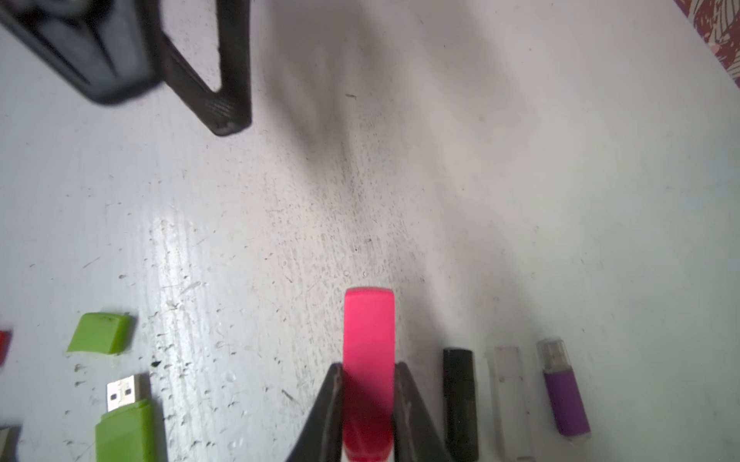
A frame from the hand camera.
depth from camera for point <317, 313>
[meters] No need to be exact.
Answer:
0.15 m
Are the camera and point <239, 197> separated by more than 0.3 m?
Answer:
no
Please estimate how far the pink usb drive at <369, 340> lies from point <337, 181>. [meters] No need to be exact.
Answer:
0.11 m
